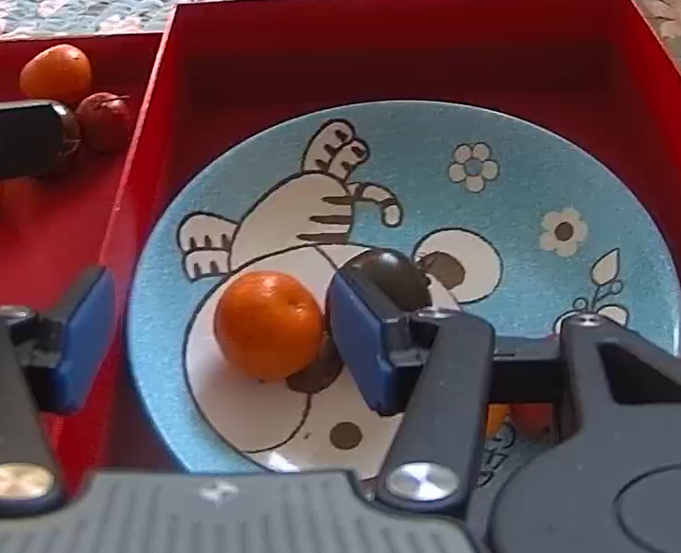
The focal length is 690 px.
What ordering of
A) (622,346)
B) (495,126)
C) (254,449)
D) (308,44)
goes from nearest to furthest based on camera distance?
(622,346)
(254,449)
(495,126)
(308,44)

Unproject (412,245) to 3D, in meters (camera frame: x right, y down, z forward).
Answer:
(0.030, -0.012, 0.293)

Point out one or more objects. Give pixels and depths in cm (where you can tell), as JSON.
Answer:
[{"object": "blue plate", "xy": [538, 194], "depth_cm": 29.3}, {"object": "dark plum", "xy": [389, 278]}]

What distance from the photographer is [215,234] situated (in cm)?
28.1

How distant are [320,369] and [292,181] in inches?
3.57

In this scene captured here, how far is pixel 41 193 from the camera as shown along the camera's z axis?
1.036 feet

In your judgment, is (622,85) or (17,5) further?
(17,5)

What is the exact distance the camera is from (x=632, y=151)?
0.310 m

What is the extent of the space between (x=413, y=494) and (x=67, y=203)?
28.9cm

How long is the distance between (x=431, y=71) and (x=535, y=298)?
0.442 feet

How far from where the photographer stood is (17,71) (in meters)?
0.361

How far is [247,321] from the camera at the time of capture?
0.237 metres

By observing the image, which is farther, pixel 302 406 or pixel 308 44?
pixel 308 44

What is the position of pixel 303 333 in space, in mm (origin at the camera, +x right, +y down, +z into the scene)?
(-12, 19, 237)

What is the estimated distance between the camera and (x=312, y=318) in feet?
0.788

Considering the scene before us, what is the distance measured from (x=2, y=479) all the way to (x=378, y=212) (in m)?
0.254

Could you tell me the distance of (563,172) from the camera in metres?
0.287

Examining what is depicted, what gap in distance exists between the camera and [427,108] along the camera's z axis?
0.306 meters
